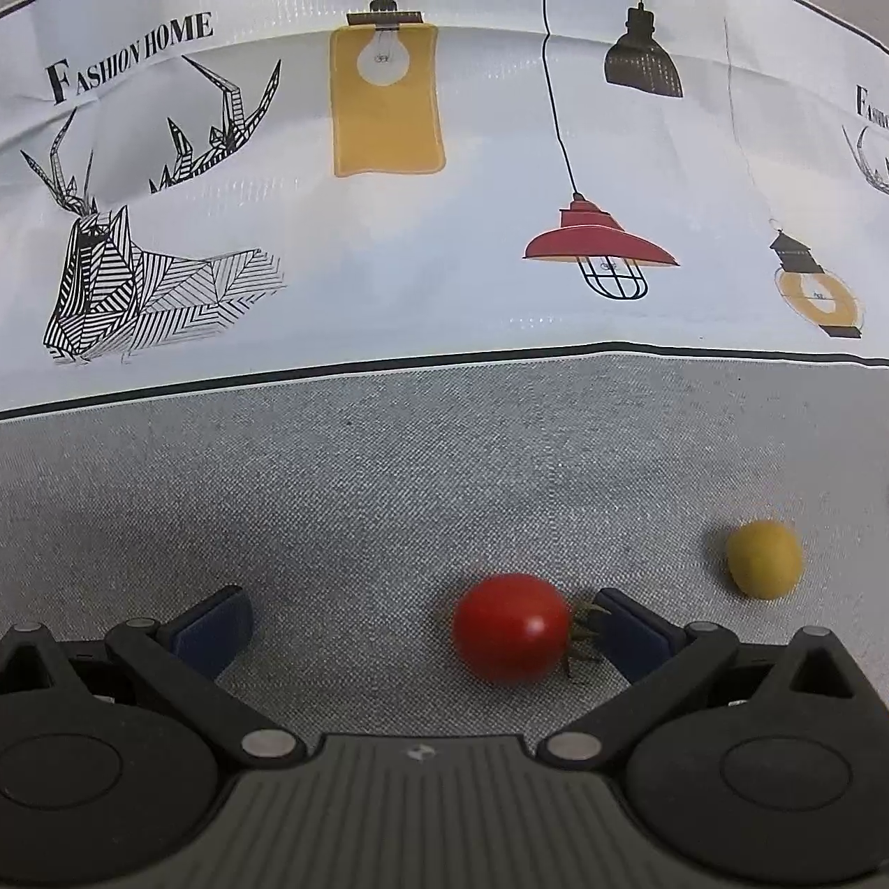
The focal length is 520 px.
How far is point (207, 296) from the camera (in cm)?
20.9
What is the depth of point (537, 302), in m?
0.21
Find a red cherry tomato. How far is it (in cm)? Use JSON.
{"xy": [514, 619], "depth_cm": 12.8}
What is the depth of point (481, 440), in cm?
17.7
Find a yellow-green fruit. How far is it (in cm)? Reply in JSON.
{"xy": [762, 553], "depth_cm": 14.0}
